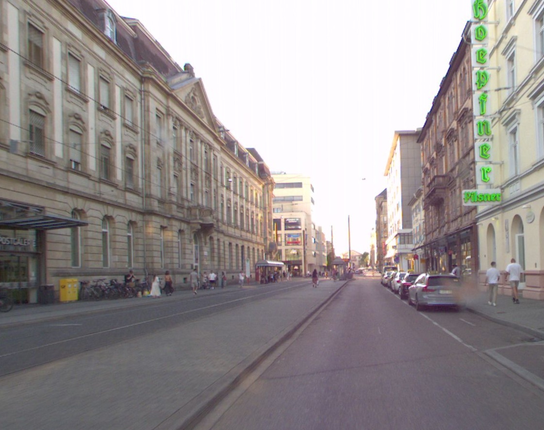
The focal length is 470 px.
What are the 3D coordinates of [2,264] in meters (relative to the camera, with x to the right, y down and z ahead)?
(-14.69, 2.93, 29.15)

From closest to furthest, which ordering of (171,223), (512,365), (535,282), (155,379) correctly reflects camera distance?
(155,379) → (512,365) → (535,282) → (171,223)

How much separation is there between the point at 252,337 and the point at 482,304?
12543 millimetres

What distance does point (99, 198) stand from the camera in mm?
32678

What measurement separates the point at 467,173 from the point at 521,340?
21.6 meters

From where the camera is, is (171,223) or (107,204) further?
(171,223)

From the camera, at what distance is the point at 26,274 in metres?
26.5

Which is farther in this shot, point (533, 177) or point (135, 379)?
point (533, 177)

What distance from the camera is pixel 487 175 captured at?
2241 centimetres

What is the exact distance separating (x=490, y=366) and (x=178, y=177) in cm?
4085

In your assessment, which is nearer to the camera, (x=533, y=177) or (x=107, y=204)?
(x=533, y=177)

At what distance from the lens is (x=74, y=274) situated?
2947cm

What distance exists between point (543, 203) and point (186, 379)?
16264 millimetres

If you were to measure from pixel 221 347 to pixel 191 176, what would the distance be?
40.5m

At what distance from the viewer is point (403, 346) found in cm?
906

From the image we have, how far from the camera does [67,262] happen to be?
29.2m

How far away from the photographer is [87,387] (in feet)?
19.7

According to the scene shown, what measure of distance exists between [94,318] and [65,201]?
43.4ft

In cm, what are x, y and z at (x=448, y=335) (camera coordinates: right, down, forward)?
(424, 283, 1047)

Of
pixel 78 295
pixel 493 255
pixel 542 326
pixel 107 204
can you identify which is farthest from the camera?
pixel 107 204

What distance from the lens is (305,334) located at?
37.2 ft

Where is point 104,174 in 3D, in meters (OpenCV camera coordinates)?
(-10.97, -2.51, 34.91)

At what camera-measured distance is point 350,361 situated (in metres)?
7.71
